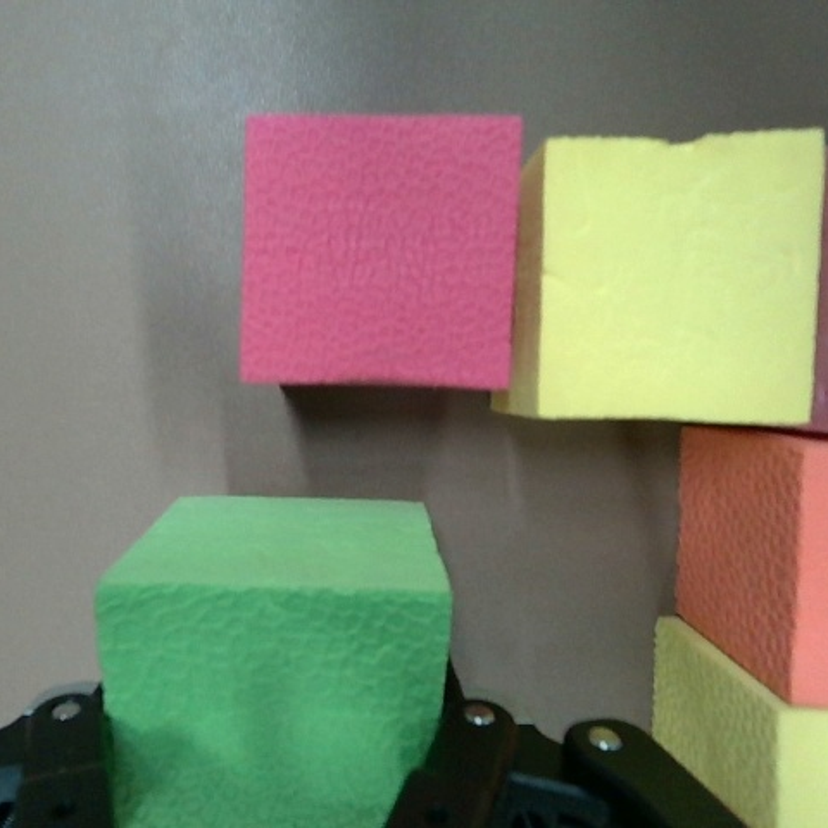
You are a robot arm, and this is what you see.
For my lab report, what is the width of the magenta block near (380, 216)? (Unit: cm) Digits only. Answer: 5.9
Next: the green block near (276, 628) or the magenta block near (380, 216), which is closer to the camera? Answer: green block
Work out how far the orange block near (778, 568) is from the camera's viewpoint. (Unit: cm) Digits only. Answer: 15.2
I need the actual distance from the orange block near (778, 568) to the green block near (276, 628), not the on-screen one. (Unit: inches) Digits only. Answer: 4.7
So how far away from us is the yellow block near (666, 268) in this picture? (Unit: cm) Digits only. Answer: 14.4
